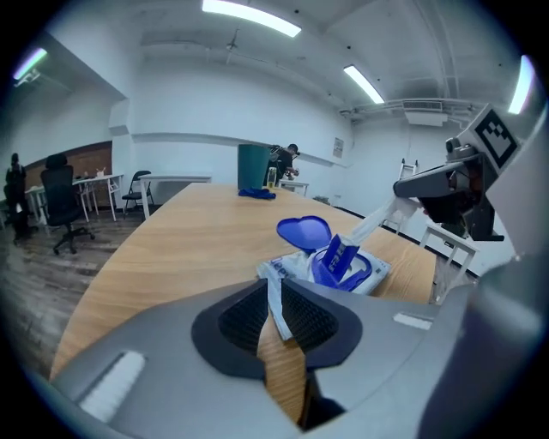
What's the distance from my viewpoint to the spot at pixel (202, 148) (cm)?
Around 214.2 cm.
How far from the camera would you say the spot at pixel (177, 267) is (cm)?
The depth is 15.2 cm.
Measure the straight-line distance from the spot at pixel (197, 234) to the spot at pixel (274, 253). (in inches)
6.4 in or so.
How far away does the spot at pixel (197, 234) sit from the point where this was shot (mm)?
About 244 mm from the camera.
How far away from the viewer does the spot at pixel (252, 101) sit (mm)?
Around 2079 mm.
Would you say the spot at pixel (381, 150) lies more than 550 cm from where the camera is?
no
